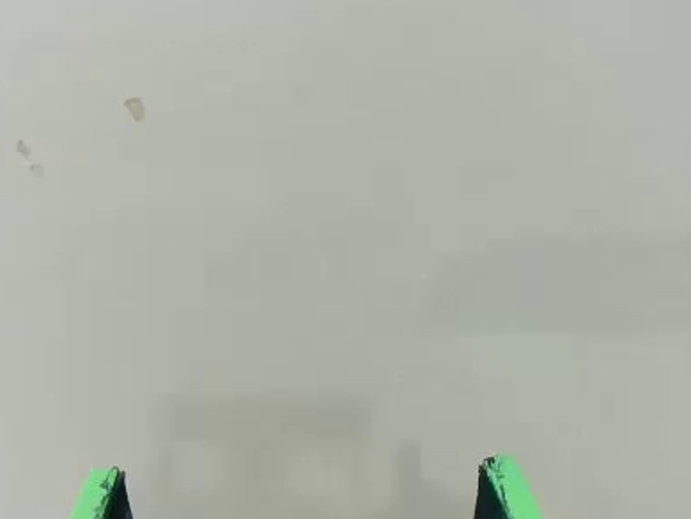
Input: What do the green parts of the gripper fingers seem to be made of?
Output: Plastic or tape, it seems
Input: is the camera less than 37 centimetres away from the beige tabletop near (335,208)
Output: yes
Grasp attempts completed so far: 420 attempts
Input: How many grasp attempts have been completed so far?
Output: 420 attempts
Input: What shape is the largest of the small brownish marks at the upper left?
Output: It is roughly a wedge, wider at the top and narrower at the bottom.
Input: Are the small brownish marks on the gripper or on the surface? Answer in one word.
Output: Surface
